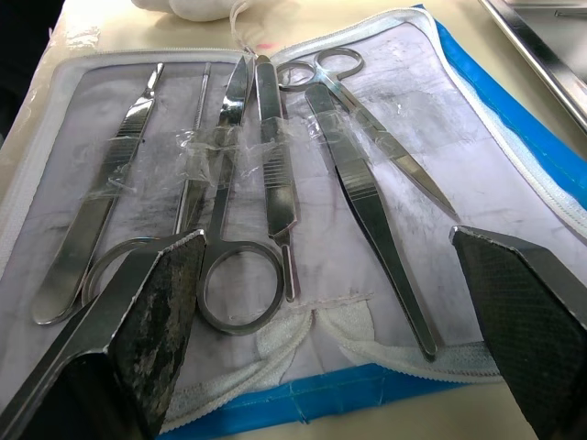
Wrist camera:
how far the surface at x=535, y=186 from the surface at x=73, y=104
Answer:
about 0.183 m
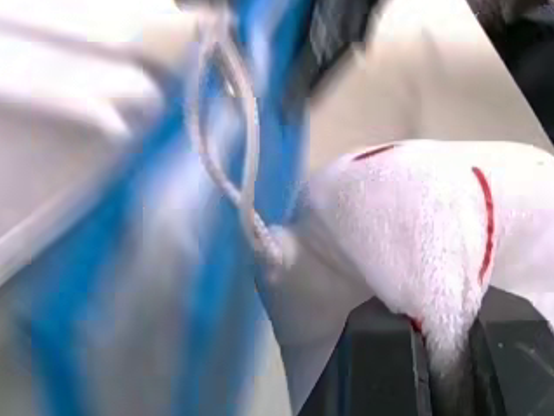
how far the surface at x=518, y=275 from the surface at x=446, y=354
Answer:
about 0.027 m
